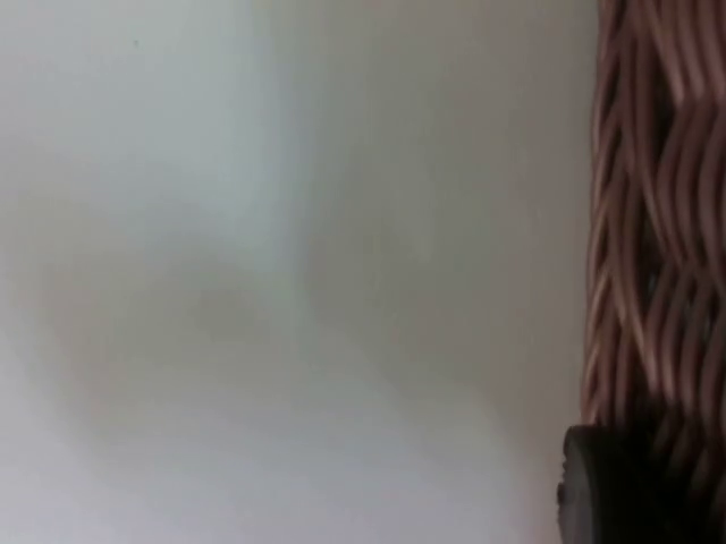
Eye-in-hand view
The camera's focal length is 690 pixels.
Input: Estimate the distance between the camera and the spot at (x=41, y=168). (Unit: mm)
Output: 99 millimeters
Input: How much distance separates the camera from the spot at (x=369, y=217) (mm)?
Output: 115 millimeters
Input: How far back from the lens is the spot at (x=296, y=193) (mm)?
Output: 111 millimeters
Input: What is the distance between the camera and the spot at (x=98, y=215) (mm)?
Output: 103 millimeters
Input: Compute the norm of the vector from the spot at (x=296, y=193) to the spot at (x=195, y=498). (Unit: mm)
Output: 53 millimeters
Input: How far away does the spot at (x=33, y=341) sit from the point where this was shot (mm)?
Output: 103 millimeters
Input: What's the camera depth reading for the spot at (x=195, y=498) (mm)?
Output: 115 millimeters
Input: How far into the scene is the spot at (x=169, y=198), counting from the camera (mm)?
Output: 105 millimeters
